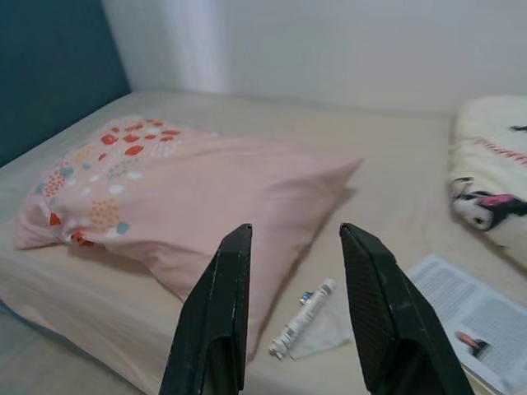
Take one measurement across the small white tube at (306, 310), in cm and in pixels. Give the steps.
True span ≈ 15.0 cm
Endpoints: (273, 355), (329, 279)
Span in the image = √((329 - 273)² + (355 - 279)²) = 94 px
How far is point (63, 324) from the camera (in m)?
0.72
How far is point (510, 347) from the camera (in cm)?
42.5
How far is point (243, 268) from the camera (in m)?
0.09
